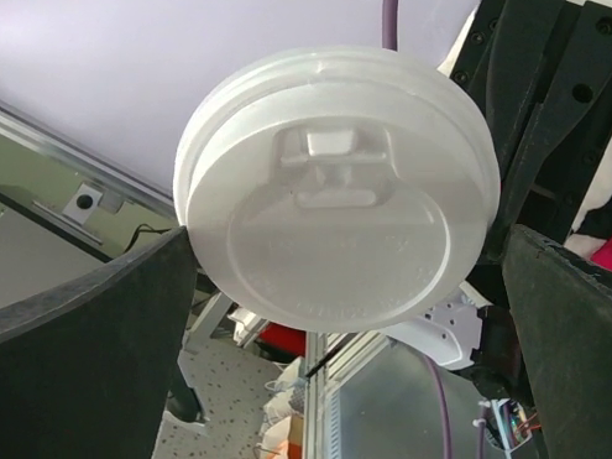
- fingertips to the round white lid under 15 millimeters? Answer yes or no.
- No.
